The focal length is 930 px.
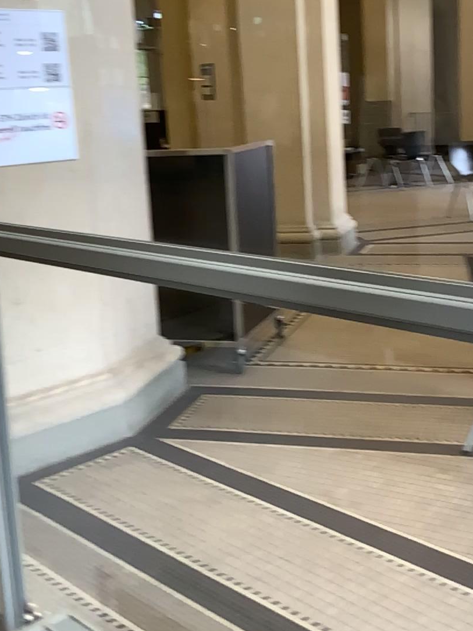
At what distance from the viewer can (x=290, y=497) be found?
3.42 meters

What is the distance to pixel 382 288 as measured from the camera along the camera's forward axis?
136cm

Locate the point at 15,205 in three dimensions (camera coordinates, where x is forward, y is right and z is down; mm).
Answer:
(3750, -883, -445)

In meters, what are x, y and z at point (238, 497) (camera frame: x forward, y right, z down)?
(3.45, 0.01, 0.66)

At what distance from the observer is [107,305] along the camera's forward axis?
4.20 metres

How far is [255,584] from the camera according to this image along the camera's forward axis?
9.38ft

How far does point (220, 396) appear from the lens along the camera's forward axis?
4.53m

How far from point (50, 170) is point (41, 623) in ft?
6.92

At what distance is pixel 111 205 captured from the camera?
418 centimetres

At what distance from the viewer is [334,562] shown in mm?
2947

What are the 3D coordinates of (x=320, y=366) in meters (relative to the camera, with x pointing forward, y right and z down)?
(4.86, 0.44, 0.27)

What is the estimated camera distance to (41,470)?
12.6 ft

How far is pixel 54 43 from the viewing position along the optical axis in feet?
12.4

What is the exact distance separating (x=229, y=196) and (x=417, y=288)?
141 inches
